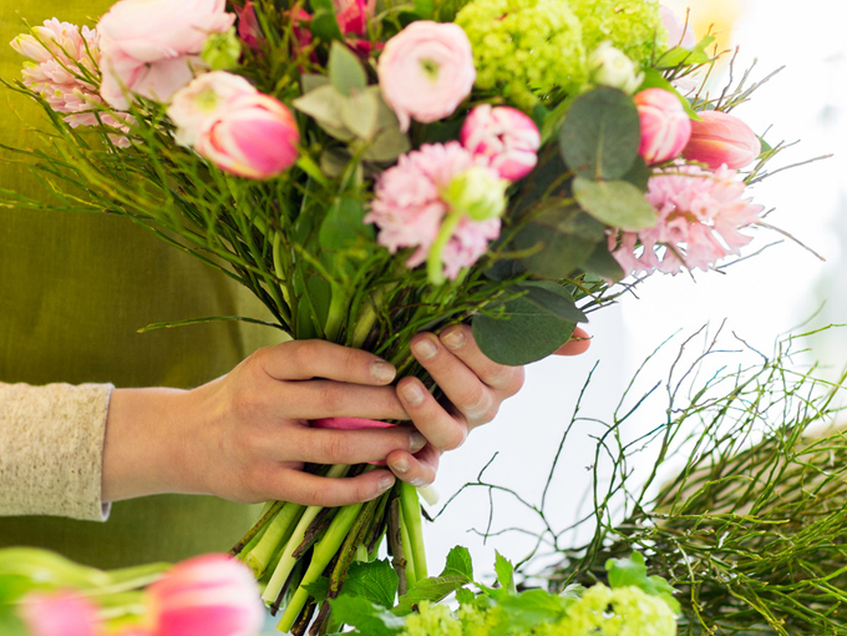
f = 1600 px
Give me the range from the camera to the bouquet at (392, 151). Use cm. 72.5
